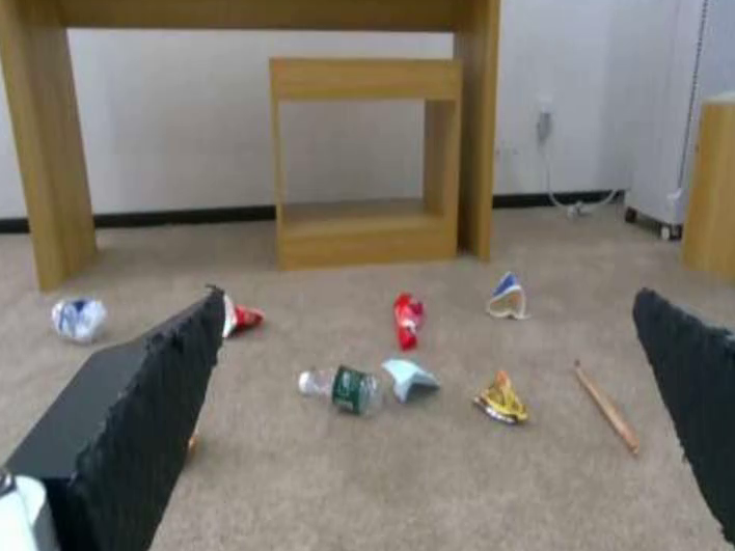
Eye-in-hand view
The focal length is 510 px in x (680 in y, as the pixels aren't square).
Please report the distance between the lens and pixel (514, 198).
[A] 15 feet
[B] 8 feet
B

Pixel (260, 60) farther than pixel (485, 284) by?
2 feet

What's the camera depth reading for pixel (238, 8)?
[A] 12 feet
[B] 27 feet
[C] 3 feet
[D] 6 feet
D

